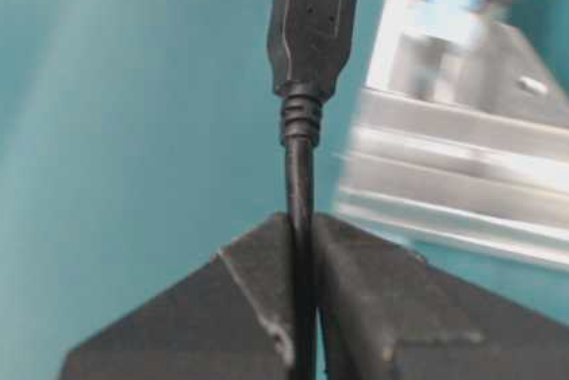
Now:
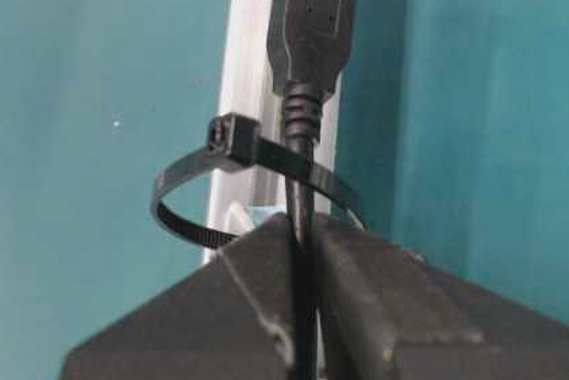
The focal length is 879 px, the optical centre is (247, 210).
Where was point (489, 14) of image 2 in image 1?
out of view
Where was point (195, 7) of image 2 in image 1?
out of view
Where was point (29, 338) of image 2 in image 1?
[215, 87]
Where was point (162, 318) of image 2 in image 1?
on the gripper
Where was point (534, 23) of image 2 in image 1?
out of view
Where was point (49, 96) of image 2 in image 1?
out of view
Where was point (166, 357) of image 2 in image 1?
on the gripper
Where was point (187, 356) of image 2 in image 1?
on the gripper
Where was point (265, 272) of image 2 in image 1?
on the gripper
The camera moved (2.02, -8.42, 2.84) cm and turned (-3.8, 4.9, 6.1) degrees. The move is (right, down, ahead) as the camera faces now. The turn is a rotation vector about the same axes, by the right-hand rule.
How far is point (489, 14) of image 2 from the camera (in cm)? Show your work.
Match in image 1: out of view, so can't triangulate
Estimated depth ≈ 25.4 cm
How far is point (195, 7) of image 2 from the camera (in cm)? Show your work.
Match in image 1: out of view, so can't triangulate
Estimated depth ≈ 25.0 cm
